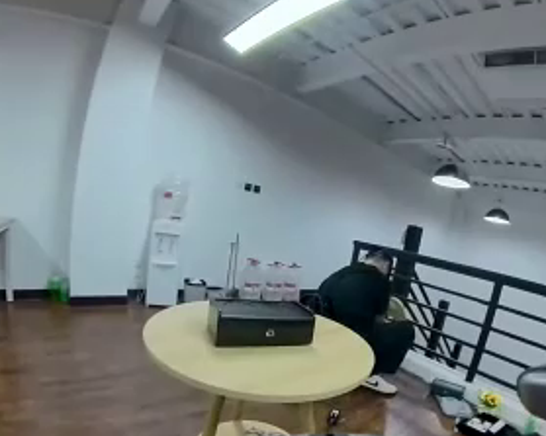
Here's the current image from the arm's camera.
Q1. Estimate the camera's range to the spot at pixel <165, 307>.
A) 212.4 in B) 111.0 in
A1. B

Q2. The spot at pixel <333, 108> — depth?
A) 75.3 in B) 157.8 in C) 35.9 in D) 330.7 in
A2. B

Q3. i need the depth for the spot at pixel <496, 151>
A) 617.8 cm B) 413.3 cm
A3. B

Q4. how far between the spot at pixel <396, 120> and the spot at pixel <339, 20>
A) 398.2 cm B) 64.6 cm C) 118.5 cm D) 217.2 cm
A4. D

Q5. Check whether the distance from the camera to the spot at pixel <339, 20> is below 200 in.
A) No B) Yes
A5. B

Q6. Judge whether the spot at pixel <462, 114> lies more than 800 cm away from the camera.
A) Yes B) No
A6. B

